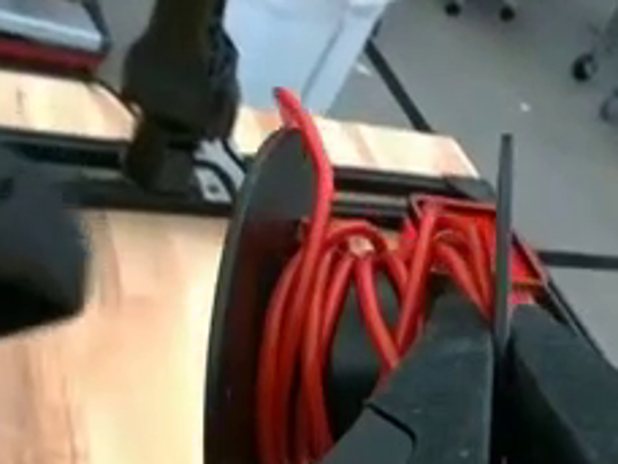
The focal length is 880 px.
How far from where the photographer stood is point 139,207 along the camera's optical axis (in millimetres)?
754

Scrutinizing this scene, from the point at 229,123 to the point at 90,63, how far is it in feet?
5.301

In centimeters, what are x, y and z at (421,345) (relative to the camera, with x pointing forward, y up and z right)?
(8.9, -1.1, 1.2)

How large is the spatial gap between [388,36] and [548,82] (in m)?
0.732

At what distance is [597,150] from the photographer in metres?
3.173

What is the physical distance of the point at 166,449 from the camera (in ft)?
1.920

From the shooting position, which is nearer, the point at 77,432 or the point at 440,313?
the point at 440,313

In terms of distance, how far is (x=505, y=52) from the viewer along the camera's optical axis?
3.578m

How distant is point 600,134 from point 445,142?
2465 mm

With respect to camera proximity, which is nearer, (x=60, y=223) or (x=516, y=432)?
(x=516, y=432)

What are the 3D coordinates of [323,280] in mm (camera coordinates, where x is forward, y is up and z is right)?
(129, -7, 3)

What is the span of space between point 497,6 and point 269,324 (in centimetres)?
407.5

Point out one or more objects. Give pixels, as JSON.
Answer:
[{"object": "coil", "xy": [388, 299]}, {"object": "round black disc", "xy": [242, 348]}]

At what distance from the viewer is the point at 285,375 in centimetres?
12.8

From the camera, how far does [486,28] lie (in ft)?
12.201

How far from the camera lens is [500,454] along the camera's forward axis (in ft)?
0.288

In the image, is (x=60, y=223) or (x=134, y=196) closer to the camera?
(x=60, y=223)

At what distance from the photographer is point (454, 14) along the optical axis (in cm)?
368.3
